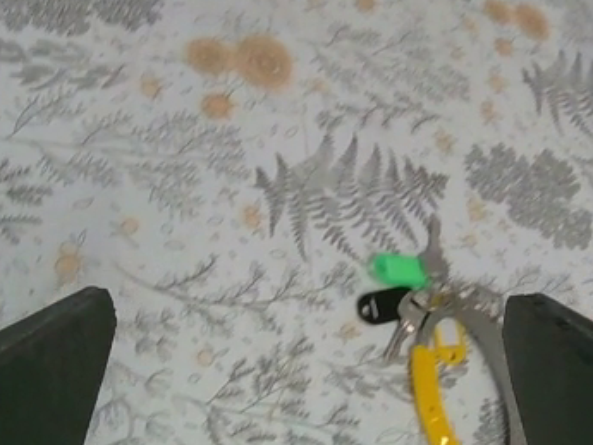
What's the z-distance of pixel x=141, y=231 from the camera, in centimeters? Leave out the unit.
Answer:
40.3
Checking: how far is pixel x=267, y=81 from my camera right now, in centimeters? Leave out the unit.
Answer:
47.6
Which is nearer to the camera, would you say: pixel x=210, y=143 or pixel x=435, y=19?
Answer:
pixel x=210, y=143
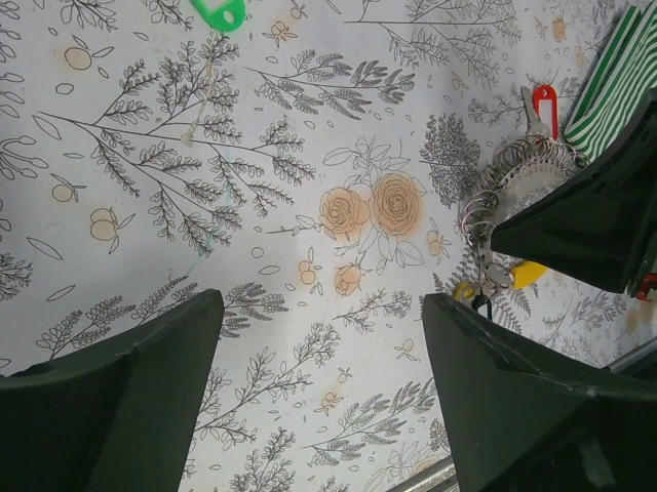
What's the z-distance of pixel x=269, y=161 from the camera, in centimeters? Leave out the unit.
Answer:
20.3
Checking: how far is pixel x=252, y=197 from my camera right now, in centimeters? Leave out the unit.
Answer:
19.9
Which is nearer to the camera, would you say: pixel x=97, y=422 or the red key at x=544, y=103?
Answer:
pixel x=97, y=422
